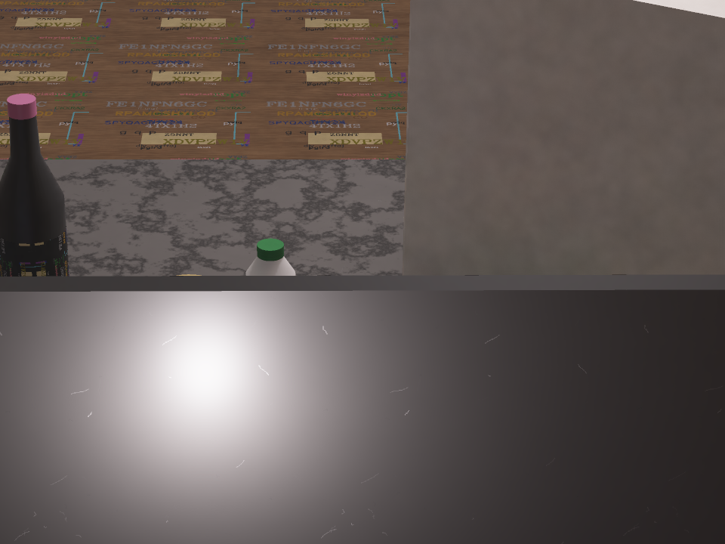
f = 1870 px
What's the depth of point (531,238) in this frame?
About 1.97 metres

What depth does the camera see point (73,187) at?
About 2.47 metres

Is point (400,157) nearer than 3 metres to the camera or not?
No

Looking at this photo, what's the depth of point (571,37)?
About 1.85 metres

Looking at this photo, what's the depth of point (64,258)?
About 2.04 metres

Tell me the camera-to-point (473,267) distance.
About 2.02 metres

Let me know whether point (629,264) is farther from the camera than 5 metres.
No

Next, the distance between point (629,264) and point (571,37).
About 0.25 metres

